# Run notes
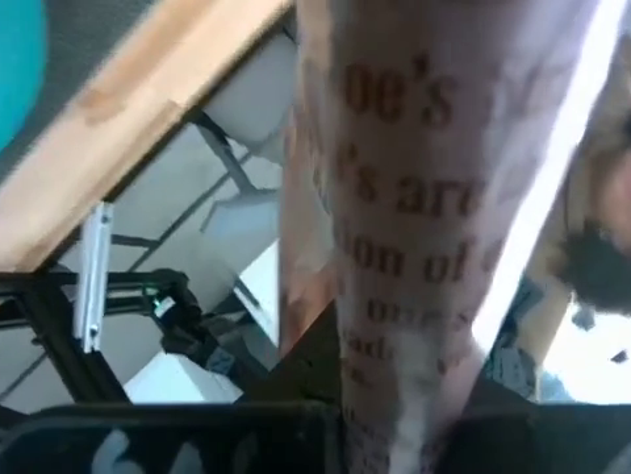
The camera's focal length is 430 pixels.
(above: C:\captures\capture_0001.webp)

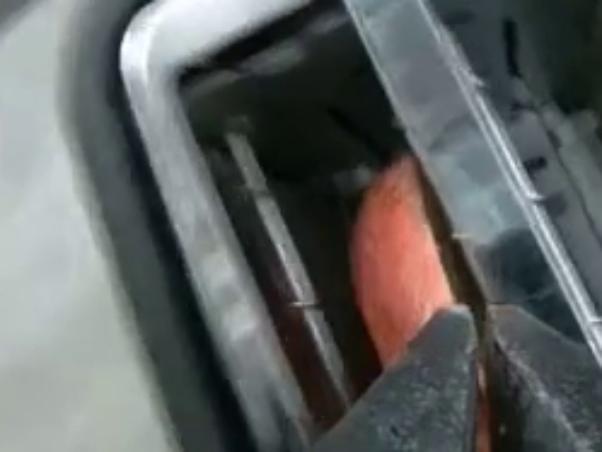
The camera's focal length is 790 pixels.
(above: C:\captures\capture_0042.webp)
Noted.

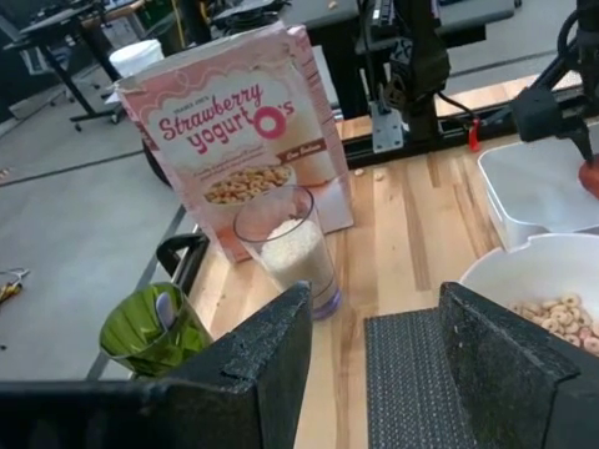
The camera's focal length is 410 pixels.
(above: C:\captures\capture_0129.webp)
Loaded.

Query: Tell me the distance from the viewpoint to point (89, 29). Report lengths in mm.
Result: Around 4190 mm.
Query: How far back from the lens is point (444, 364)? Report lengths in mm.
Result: Around 374 mm.
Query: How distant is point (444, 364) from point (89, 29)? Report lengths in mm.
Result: Around 4861 mm.
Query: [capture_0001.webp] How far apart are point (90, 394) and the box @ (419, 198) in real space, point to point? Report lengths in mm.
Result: Around 449 mm.
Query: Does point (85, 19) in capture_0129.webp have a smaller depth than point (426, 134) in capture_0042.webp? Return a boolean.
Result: False
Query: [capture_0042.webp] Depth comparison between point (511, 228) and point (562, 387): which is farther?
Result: Point (511, 228).
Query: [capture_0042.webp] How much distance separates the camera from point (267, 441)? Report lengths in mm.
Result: Around 122 mm.
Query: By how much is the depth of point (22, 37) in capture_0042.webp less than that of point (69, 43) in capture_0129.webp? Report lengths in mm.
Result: 3203 mm.
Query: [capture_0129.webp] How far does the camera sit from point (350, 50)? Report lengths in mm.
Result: Around 944 mm.
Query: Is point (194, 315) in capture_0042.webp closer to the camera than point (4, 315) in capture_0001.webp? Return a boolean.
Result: True
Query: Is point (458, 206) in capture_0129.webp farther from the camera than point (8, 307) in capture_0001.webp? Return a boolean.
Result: True
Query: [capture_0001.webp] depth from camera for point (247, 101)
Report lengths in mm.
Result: Around 697 mm.
